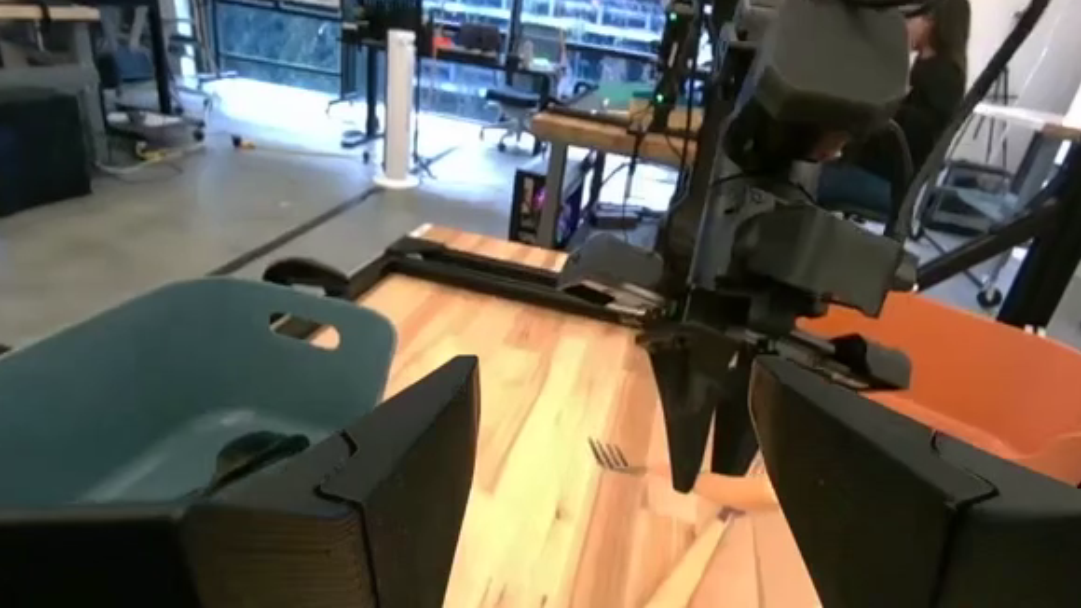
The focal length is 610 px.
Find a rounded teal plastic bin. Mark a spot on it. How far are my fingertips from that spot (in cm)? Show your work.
Where the fingertips would meet: at (617, 383), depth ≈ 11.0 cm
Rounded teal plastic bin: at (101, 413), depth ≈ 39.1 cm
Forward = object depth - fingertip depth = 39.1 - 11.0 = 28.1 cm
Right of the fingertips ≈ -31.1 cm
Down from the fingertips ≈ 6.9 cm
Straight-line distance = √(forward² + right² + down²) = √(28.1² + (-31.1)² + 6.9²) = 42.5 cm
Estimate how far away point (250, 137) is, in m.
3.940
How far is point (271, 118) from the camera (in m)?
4.422
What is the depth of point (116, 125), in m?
3.376
